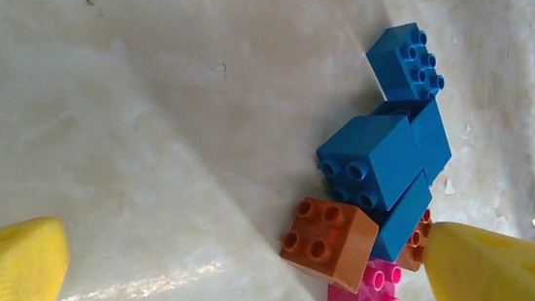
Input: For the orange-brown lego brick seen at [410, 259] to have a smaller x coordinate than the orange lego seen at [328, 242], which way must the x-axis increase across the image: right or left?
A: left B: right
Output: A
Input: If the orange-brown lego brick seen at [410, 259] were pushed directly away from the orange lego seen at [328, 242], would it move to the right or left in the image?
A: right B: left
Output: A
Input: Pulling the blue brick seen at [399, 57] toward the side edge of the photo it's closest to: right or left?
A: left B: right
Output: B
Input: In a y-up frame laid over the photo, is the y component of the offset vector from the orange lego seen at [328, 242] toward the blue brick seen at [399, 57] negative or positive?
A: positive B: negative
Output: A
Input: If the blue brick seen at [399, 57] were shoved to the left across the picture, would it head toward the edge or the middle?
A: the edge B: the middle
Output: B
